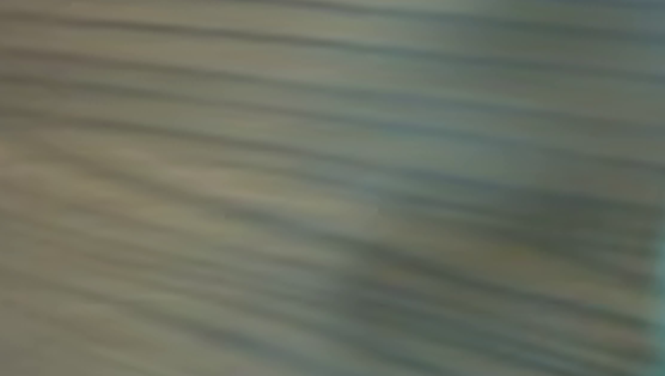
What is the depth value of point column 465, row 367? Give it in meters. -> 0.170 m
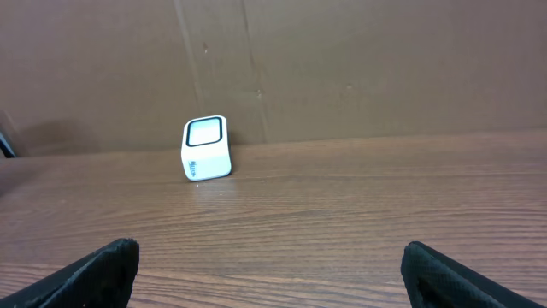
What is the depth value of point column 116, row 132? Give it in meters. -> 0.740 m
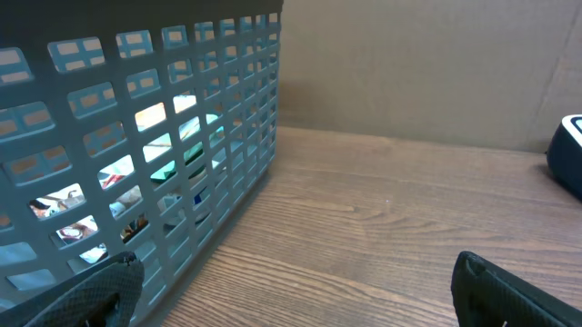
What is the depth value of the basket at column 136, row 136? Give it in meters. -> 0.191 m
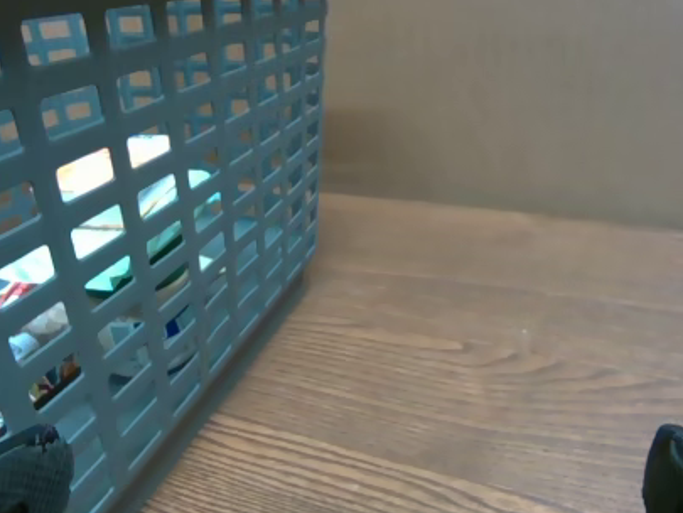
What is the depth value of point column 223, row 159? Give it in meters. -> 0.293 m
